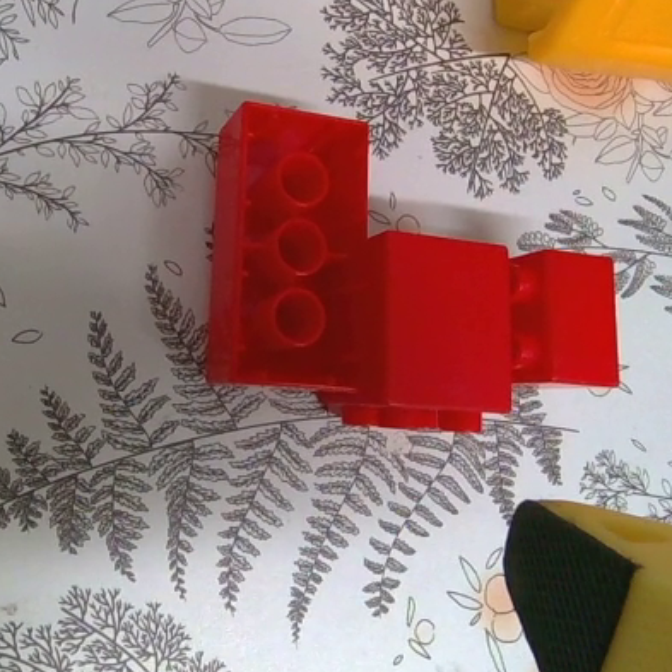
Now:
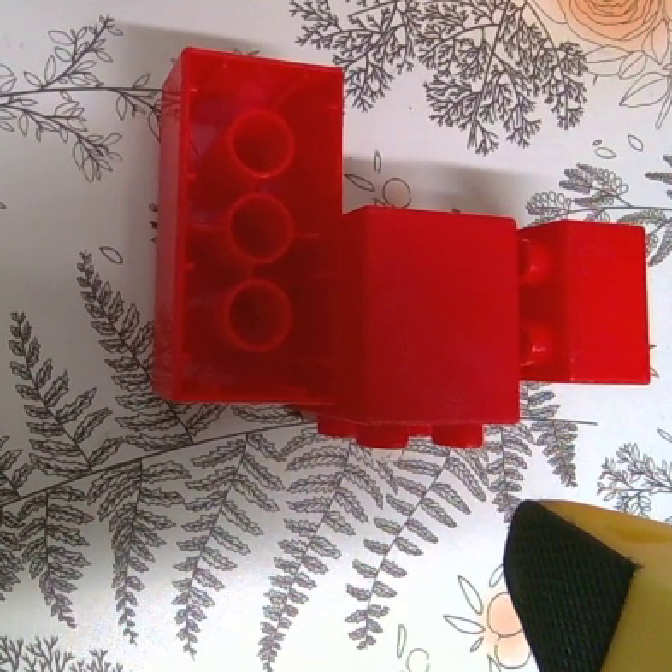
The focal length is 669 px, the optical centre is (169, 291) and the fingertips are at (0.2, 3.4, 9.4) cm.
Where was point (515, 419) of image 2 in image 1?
[508, 412]
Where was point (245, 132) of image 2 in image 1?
[290, 170]
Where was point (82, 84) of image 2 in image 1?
[153, 128]
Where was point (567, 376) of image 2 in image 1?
[550, 377]
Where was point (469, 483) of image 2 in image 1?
[469, 476]
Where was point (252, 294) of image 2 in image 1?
[293, 300]
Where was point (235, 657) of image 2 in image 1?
[268, 616]
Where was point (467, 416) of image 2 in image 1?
[468, 404]
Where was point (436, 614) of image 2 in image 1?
[441, 590]
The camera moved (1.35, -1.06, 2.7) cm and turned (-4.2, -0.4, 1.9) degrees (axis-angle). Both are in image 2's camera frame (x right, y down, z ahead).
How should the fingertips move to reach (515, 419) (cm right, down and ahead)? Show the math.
In image 1: (508, 412)
Lens distortion: small
Corrected for the turn = (508, 412) rotated by (4.2, 0.4, -1.9) degrees = (514, 351)
Disparity in y = 351 − 419 = -68 px
Pixels from centre = 351 − 291 = 60 px
Depth = (focal length × move down − pixels from centre × move ahead) ÷ disparity = (669 × (-1.06) − 60 × 2.7) ÷ (-68) = (-709.14 − 162) ÷ (-68) = -871.14 ÷ (-68) = 12.8 cm
Right of the camera = (x − centre x) × depth ÷ focal length = (515 − 169) × 12.8 ÷ 669 = 6.6 cm
Down from the camera = (y − centre y) × depth ÷ focal length = (419 − 291) × 12.8 ÷ 669 = 2.4 cm
Offset = (right, down, depth) − fingertips = (6.6, 2.4, 12.8) − (0.2, 3.4, 9.4) = (6.4, -1.0, 3.4) cm
Between the fingers? no
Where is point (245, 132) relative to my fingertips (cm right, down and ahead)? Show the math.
In image 1: (290, 170)
Lens distortion: small
Corrected for the turn = (290, 170) rotated by (4.2, 0.4, -1.9) degrees = (292, 114)
Disparity in x = 292 − 245 = 47 px
Pixels from centre = 292 − 169 = 123 px
Depth = (focal length × move right − pixels from centre × move ahead) ÷ disparity = (669 × 1.35 − 123 × 2.7) ÷ 47 = (903.15 − 332.1) ÷ 47 = 571.05 ÷ 47 = 12.1 cm
Right of the camera = (x − centre x) × depth ÷ focal length = (245 − 169) × 12.1 ÷ 669 = 1.4 cm
Down from the camera = (y − centre y) × depth ÷ focal length = (132 − 291) × 12.1 ÷ 669 = -2.9 cm
Offset = (right, down, depth) − fingertips = (1.4, -2.9, 12.1) − (0.2, 3.4, 9.4) = (1.2, -6.3, 2.7) cm
Between the fingers? no
